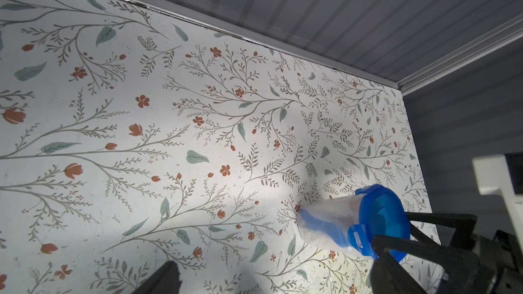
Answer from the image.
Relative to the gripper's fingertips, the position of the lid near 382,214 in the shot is higher.
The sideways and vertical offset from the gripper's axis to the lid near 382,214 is 13 cm to the right and 8 cm down.
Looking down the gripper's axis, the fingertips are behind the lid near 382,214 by 12 cm.
